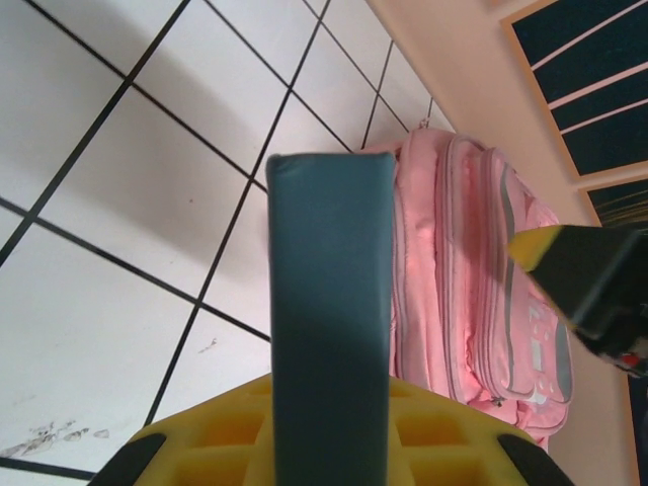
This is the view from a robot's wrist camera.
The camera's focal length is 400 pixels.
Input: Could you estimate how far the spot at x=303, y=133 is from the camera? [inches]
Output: 13.5 inches from the camera.
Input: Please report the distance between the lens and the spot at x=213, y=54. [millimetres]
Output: 287 millimetres from the camera.
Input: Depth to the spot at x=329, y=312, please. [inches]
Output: It's about 2.1 inches away.
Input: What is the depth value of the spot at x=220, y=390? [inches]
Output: The camera is 9.8 inches from the spot at x=220, y=390.
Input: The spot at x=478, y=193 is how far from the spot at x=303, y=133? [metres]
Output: Roughly 0.155 metres in a straight line.
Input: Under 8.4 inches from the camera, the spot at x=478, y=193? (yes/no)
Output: No
